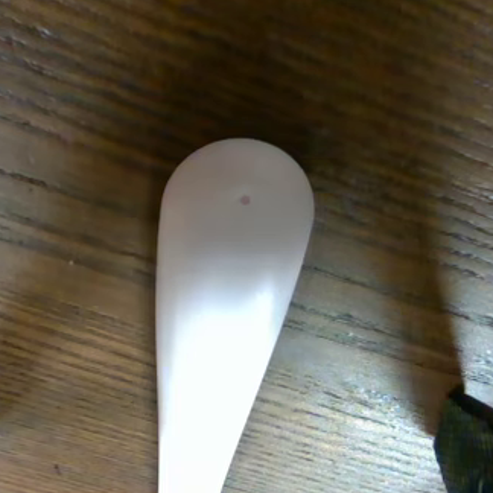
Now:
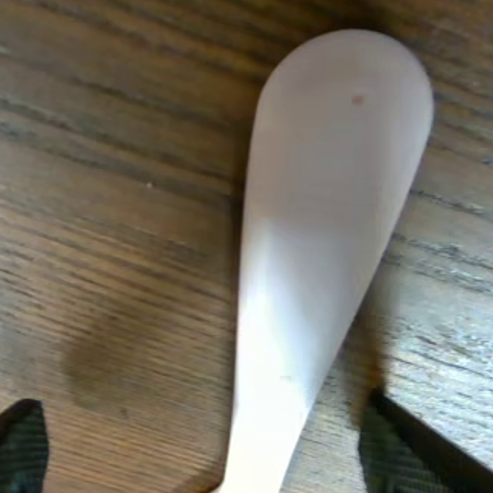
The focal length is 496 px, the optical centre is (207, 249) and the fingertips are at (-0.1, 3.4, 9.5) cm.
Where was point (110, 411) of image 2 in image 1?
[43, 468]
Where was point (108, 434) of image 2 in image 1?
[42, 490]
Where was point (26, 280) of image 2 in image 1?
out of view
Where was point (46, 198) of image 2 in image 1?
out of view
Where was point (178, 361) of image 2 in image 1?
[106, 419]
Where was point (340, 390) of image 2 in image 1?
[259, 441]
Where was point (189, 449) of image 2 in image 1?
out of view
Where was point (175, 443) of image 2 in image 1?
out of view
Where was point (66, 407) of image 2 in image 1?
out of view
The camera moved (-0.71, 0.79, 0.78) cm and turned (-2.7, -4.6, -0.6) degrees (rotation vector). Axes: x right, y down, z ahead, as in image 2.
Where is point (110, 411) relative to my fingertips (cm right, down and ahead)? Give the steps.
Same point in image 1: (43, 468)
Lens distortion: small
With the camera's turn undone = (43, 468) rotated by (2.7, 4.6, 0.6) degrees = (87, 435)
Disparity in y = 435 - 411 = 24 px
Pixels from centre = 435 - 249 = 186 px
Depth = (focal length * move down - pixels from centre * move ahead) / disparity = (496 * 0.79 - 186 * 0.78) / 24 = (391.84 - 145.08) / 24 = 246.76 / 24 = 10.3 cm
Right of the camera = (x - centre x) * depth / focal length = (110 - 207) * 10.3 / 496 = -2.0 cm
Down from the camera = (y - centre y) * depth / focal length = (411 - 249) * 10.3 / 496 = 3.4 cm
From the fingertips = (right, down, depth) - fingertips = (-2.0, 3.4, 10.3) - (-0.1, 3.4, 9.5) = (-1.9, 0.0, 0.8) cm
If I closed now, would that point be between the fingertips? maybe
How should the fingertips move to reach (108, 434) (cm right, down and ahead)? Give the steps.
Same point in image 1: (42, 490)
Lens distortion: small, but there's too little parallax to triangulate reliably
Depth by eye ~ 10.7 cm
Right of the camera = (x - centre x) * depth / focal length = (108 - 207) * 10.7 / 496 = -2.1 cm
Down from the camera = (y - centre y) * depth / focal length = (434 - 249) * 10.7 / 496 = 4.0 cm
From the fingertips = (right, down, depth) - fingertips = (-2.1, 4.0, 10.7) - (-0.1, 3.4, 9.5) = (-2.0, 0.6, 1.2) cm
If I closed now, would that point be between the fingertips? maybe
